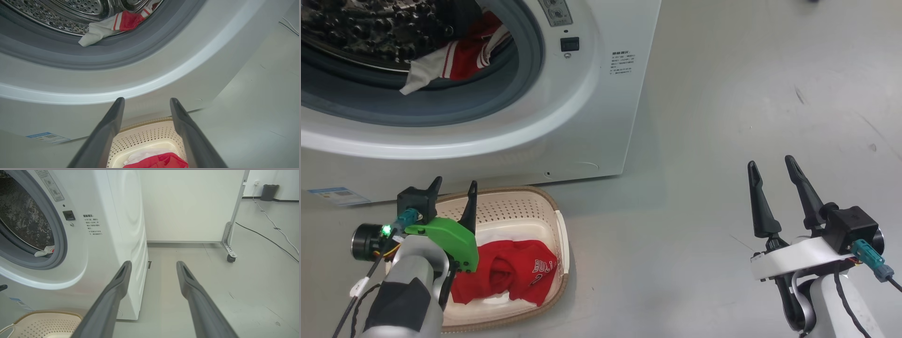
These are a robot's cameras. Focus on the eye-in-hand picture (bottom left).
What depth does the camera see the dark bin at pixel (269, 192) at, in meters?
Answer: Depth: 2.069 meters.
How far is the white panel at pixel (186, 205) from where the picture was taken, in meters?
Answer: Close to 0.740 meters.
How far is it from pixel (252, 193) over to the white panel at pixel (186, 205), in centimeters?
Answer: Approximately 289.5 centimeters.
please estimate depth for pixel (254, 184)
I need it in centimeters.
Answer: It's about 232.6 centimeters away.
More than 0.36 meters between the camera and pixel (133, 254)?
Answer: yes
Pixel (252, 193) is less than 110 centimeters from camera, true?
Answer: no
